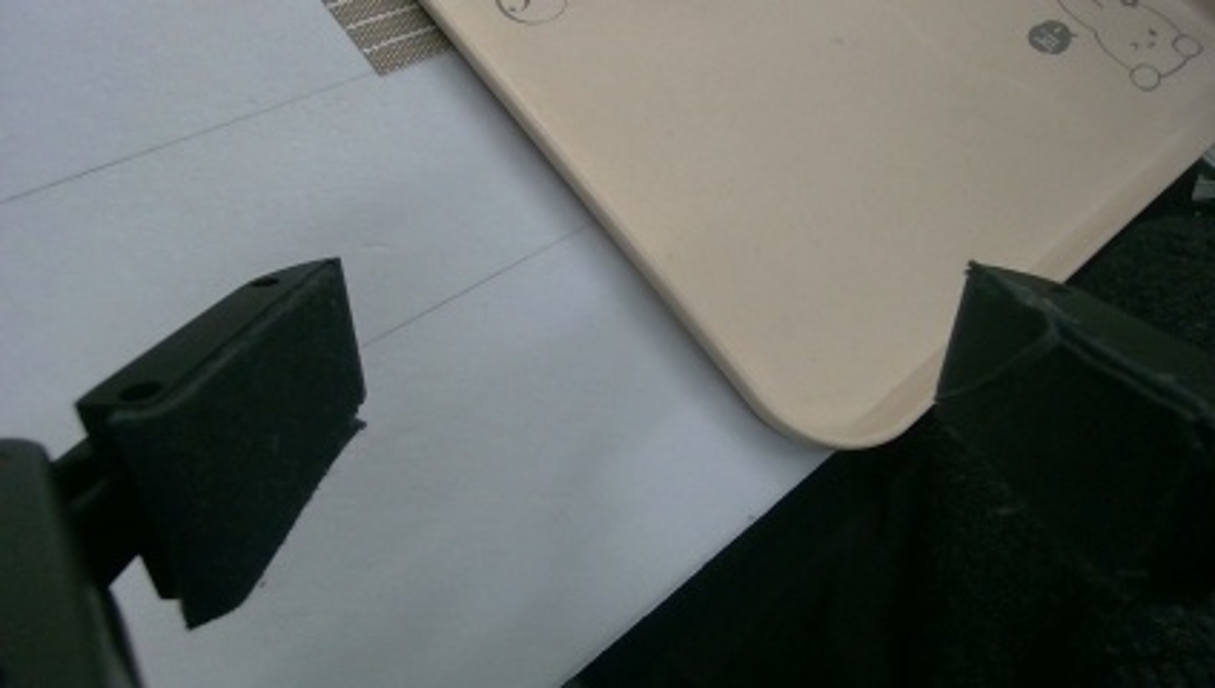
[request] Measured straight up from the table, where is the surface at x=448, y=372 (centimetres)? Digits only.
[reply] 0.0
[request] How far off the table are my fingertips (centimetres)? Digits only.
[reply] 8.1
